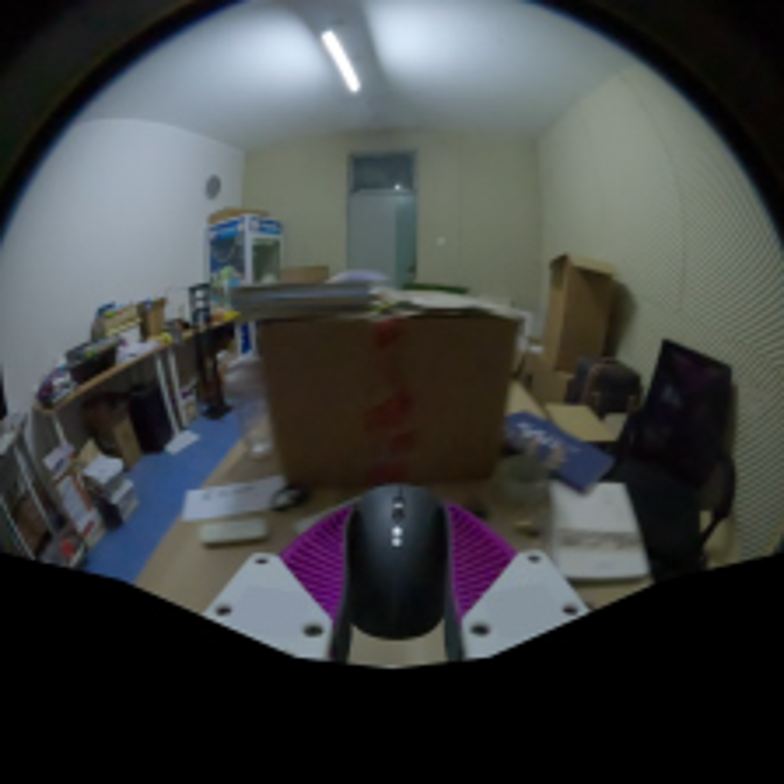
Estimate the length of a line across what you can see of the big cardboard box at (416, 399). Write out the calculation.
True size ≈ 38.6 cm
Edge pixels: (272, 404), (507, 397)
Apparent size = sqrt((507 - 272)^2 + (404 - 397)^2) = 235 px
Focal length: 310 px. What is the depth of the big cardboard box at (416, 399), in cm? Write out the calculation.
Distance from the camera = focal length * true size / apparent size = 310 * 38.6 / 235 = 50.9 cm
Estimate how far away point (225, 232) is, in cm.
273.0
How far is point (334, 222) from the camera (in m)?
3.352
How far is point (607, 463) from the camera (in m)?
0.542
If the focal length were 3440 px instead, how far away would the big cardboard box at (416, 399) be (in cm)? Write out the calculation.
Distance from the camera = focal length * true size / apparent size = 3440 * 38.6 / 235 = 565.0 cm
